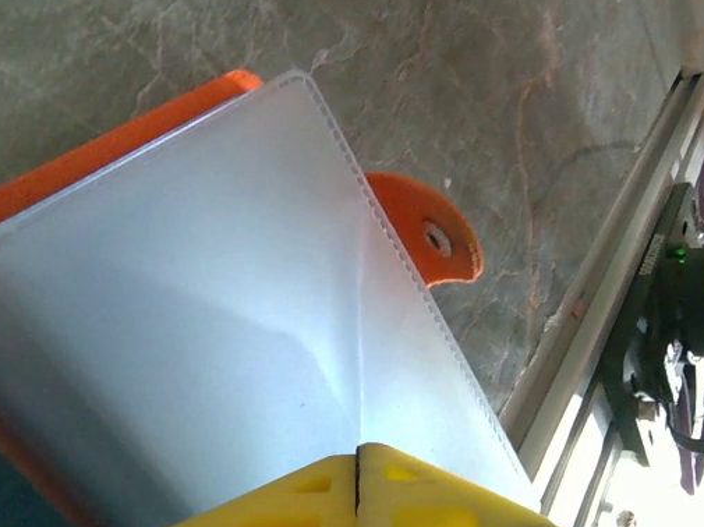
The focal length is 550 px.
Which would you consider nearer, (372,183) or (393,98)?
(372,183)

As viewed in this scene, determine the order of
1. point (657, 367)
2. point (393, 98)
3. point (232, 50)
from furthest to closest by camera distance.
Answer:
point (657, 367)
point (393, 98)
point (232, 50)

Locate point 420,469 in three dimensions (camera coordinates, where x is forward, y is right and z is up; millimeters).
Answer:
(80, 10, -31)

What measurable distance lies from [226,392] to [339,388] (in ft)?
0.09

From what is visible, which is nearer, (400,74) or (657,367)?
(400,74)

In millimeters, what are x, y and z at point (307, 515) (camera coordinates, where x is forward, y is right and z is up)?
(70, -6, -32)

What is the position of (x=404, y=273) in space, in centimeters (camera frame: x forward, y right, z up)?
(12.6, 1.2, -0.2)

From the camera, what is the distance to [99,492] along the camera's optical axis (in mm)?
78

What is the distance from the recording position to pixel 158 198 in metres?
0.08

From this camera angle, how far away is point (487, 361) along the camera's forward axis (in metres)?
0.18

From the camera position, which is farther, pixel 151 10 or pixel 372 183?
pixel 372 183

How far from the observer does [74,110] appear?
0.09 m

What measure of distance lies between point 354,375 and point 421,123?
8.2cm

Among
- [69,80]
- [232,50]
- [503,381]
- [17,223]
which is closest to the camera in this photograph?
[17,223]

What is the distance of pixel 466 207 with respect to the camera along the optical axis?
17.5 cm

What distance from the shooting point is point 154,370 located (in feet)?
0.27

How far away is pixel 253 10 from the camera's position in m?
0.12

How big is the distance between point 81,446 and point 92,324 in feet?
0.06

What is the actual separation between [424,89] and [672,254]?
8.50 inches

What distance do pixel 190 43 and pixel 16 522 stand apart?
8.5 centimetres

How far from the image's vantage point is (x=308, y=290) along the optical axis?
0.343 feet

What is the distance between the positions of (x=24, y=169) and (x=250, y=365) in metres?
0.05

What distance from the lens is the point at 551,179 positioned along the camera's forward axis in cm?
22.4
